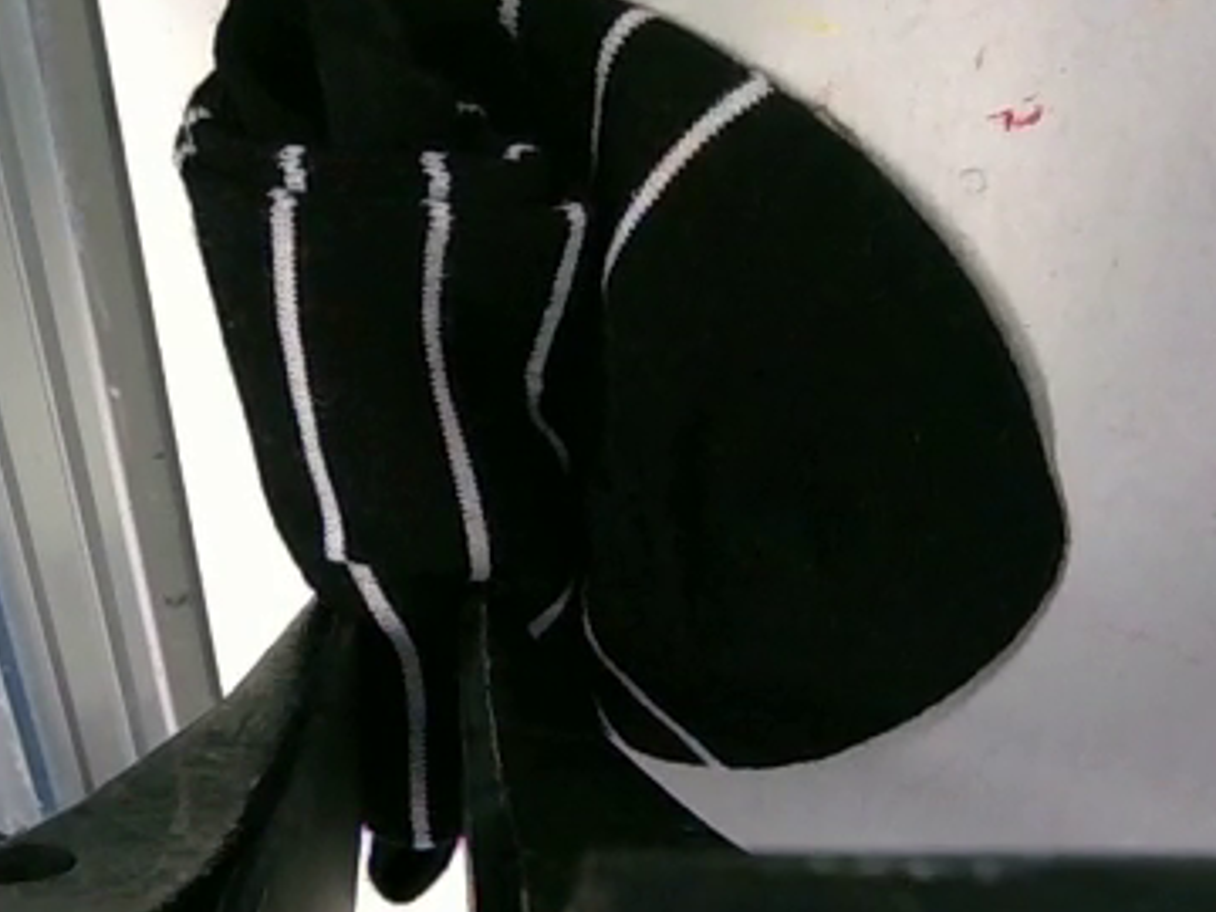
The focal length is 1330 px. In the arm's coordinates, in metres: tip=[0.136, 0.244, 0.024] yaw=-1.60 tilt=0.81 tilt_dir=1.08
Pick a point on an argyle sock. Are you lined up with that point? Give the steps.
Argyle sock: pixel (606, 352)
Where the gripper would land, going straight down: (505, 557)
Offset right in the picture ≈ 0.022 m
Offset up in the picture ≈ 0.040 m
Picture right, in the arm's axes = (cos(yaw), sin(yaw)) = (cos(-1.60), sin(-1.60)) = (-0.029, -1.000)
Picture up, in the arm's axes = (-sin(yaw), cos(yaw)) = (1.000, -0.029)
Move = offset right · picture right + offset up · picture up = 0.022 · (-0.029, -1.000) + 0.040 · (1.000, -0.029) = (0.039, -0.023) m
New position = tip + move = (0.136, 0.244) + (0.039, -0.023) = (0.175, 0.221) m
Distance to move = √(0.039² + (-0.023)²) = 0.045 m
Lined up (within 0.02 m)? 0.045 ≥ 0.02, so no
